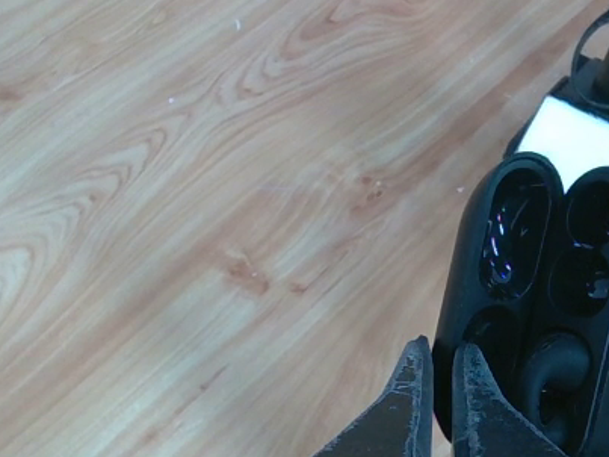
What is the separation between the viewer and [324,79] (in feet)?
1.405

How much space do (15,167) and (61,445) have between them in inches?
6.41

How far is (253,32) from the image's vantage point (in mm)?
440

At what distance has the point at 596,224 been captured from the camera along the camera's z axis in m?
0.126

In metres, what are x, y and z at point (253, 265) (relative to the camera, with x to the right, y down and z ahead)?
(-0.028, 0.022, 0.401)

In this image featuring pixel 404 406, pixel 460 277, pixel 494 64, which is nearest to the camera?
pixel 404 406

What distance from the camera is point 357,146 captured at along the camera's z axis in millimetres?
416

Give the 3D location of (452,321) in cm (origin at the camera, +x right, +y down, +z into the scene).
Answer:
(3.1, 1.9, 13.3)

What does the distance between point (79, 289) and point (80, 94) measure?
4.69 inches

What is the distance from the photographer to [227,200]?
41.3cm

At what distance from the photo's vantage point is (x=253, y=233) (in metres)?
0.406

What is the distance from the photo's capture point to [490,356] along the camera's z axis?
5.16 inches

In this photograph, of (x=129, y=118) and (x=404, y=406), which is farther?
(x=129, y=118)

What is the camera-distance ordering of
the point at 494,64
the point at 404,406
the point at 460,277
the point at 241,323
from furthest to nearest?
the point at 494,64, the point at 241,323, the point at 460,277, the point at 404,406

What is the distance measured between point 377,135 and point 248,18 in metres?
0.111

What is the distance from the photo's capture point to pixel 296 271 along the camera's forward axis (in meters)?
0.398

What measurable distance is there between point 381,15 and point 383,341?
8.35 inches

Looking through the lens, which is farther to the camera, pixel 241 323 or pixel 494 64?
pixel 494 64

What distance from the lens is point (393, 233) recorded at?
400 mm

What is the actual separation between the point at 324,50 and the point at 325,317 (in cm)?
17.1

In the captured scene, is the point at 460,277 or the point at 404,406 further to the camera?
the point at 460,277

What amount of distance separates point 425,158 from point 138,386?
0.706 feet

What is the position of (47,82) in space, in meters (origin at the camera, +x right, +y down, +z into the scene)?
(-0.149, -0.086, 0.440)
